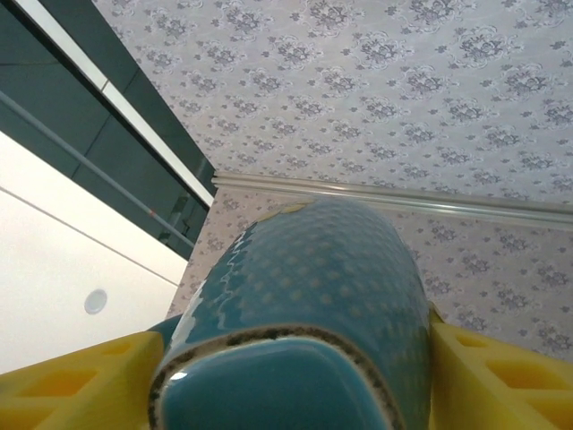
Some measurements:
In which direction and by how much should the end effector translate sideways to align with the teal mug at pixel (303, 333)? 0.002 metres to the right
